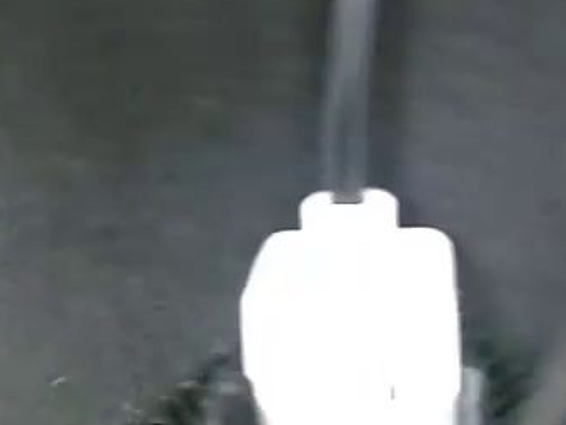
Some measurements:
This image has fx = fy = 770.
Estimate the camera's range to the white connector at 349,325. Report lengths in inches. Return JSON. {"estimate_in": 4.4}
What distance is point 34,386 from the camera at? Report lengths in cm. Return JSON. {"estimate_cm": 15.7}
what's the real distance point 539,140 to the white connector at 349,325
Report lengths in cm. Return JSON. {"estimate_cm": 3.8}
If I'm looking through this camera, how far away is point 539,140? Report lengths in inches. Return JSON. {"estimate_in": 4.2}
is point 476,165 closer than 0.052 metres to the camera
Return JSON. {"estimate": false}
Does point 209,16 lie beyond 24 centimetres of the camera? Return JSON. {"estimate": false}
